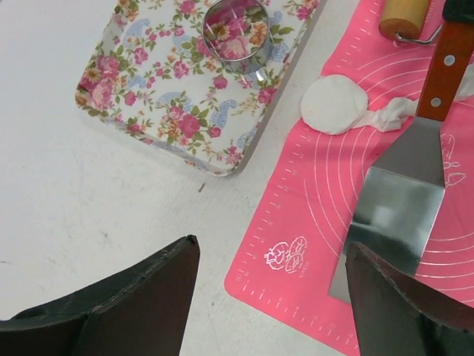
the floral tray at (157, 88) fingertip range:
327 mm
the wooden handle at (459, 34) fingertip range:
201 mm
